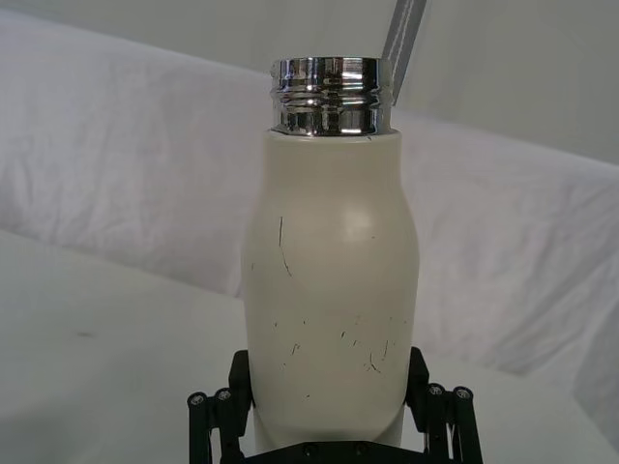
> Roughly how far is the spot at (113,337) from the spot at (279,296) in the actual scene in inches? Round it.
14 in
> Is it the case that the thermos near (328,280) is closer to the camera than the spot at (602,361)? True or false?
True
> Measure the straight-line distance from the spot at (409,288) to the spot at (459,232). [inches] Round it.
18 in
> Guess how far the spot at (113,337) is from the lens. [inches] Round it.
16 in
